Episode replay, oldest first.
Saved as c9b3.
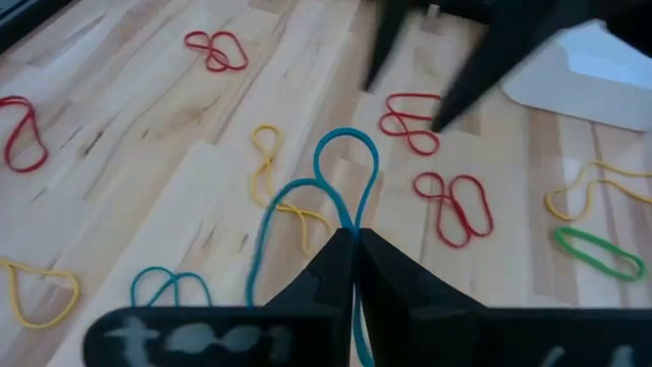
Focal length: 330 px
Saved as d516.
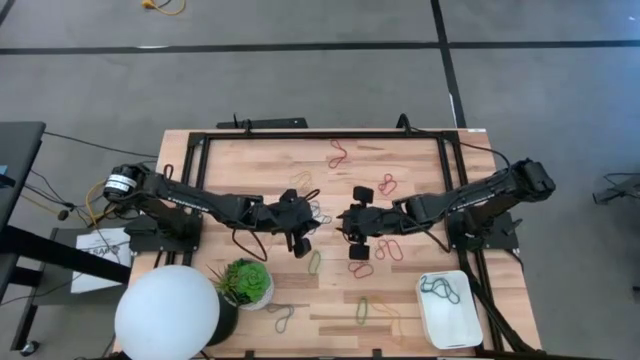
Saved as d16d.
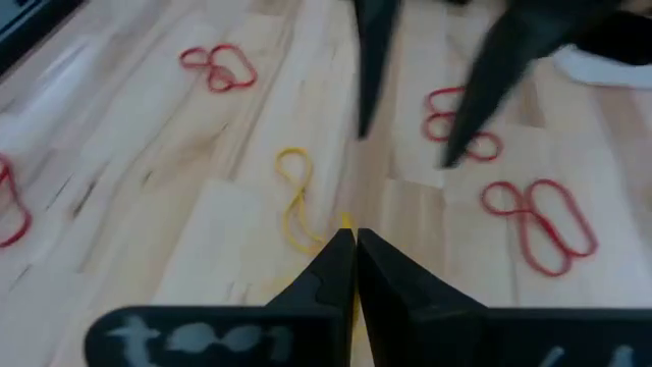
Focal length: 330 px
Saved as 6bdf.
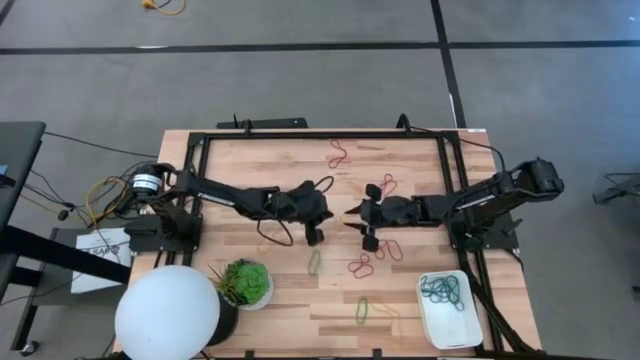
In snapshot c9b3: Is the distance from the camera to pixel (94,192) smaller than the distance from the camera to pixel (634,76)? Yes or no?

yes

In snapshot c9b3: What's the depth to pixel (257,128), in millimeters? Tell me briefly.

Approximately 320 millimeters.

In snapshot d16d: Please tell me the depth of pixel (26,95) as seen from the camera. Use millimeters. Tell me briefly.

289 millimeters.

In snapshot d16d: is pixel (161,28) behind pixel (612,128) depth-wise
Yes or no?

yes

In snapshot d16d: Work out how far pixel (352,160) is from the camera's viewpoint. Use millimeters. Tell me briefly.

Roughly 260 millimeters from the viewpoint.

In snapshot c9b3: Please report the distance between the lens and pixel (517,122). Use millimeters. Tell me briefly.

Depth: 364 millimeters.

